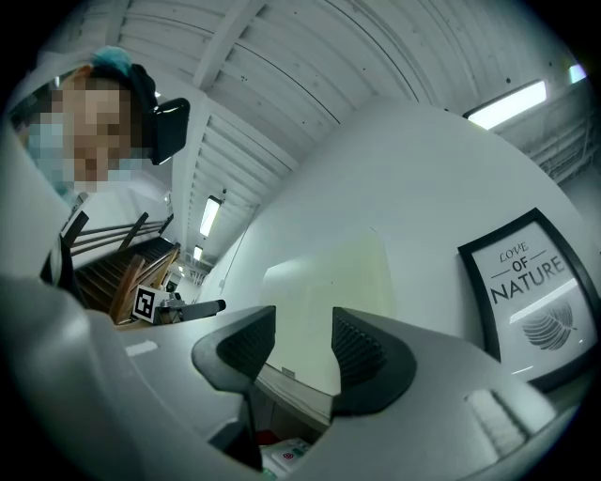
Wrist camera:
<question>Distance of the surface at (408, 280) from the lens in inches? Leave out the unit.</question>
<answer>8.2</answer>
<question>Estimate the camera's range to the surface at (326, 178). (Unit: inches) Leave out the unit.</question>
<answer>27.4</answer>
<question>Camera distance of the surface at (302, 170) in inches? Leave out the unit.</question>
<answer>45.1</answer>
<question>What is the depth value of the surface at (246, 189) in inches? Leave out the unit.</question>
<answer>75.7</answer>
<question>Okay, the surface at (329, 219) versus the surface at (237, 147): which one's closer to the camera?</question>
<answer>surface at (329, 219)</answer>
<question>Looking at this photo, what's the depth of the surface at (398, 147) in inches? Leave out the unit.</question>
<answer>14.8</answer>
